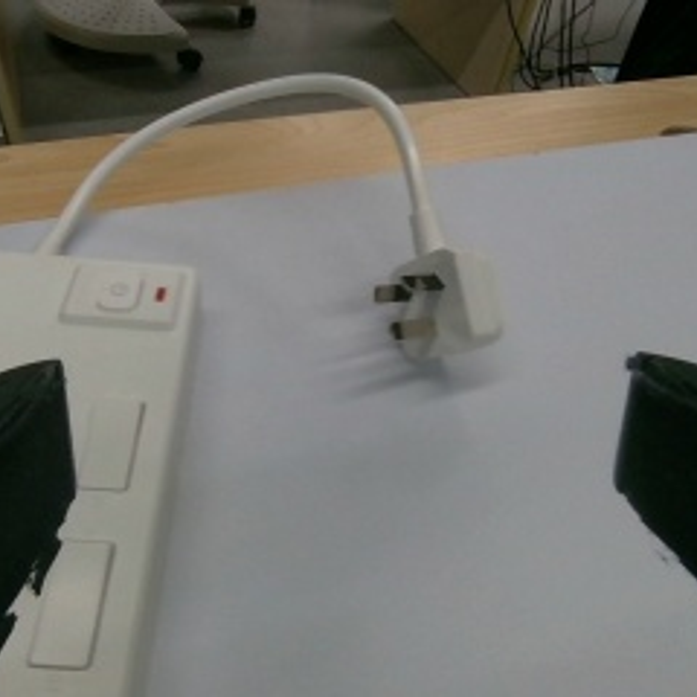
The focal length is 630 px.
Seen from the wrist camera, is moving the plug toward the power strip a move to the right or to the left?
left
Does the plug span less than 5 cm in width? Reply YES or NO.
YES
